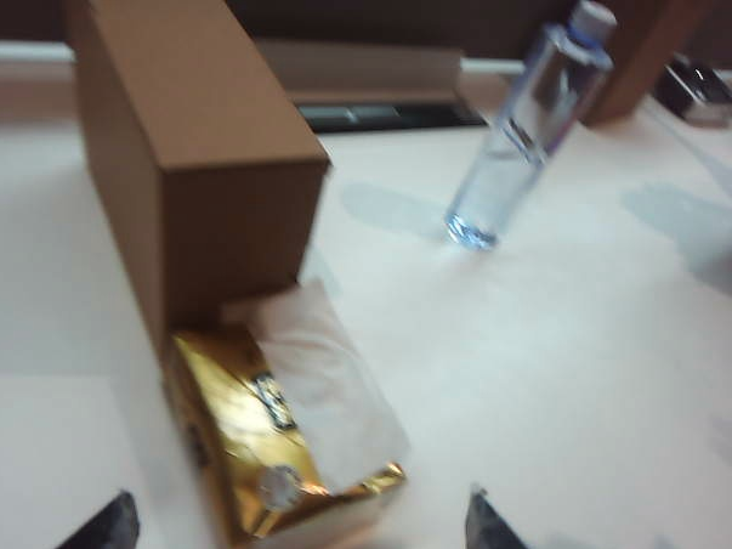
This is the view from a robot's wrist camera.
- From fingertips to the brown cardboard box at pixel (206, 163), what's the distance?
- ~0.200 metres.
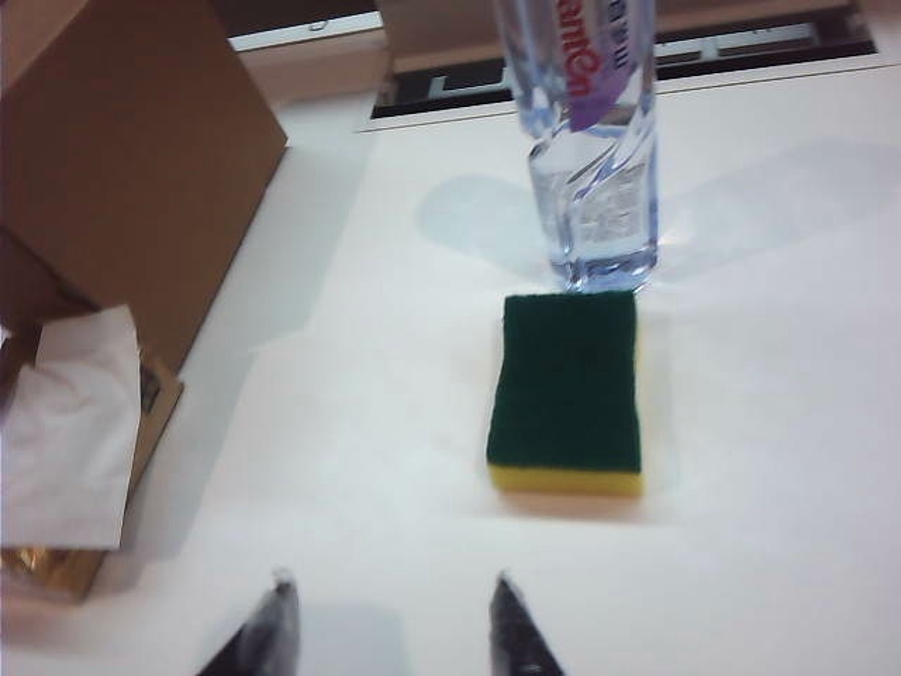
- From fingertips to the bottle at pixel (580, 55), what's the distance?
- ~0.213 metres.
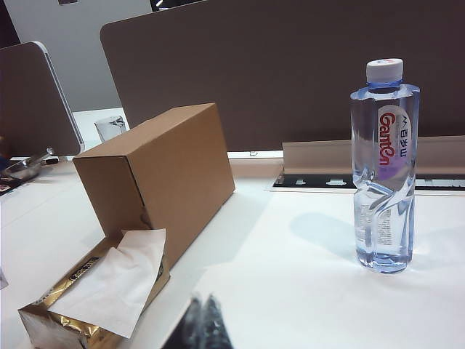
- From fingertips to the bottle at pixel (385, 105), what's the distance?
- ~0.270 metres.
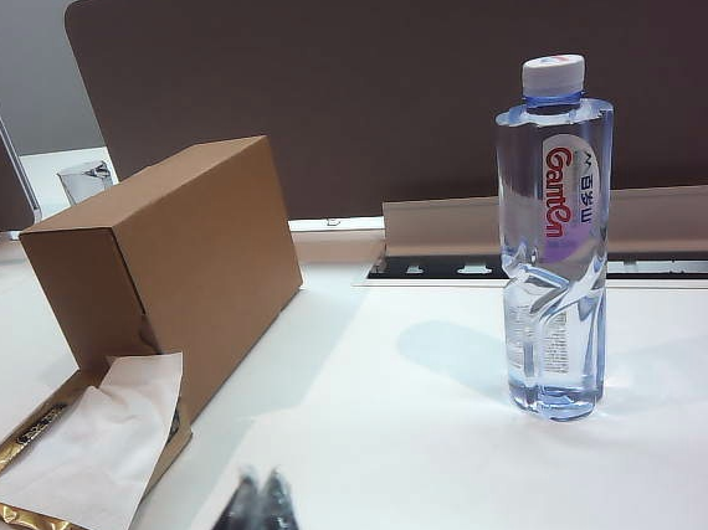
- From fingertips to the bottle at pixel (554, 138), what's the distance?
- ~0.268 metres.
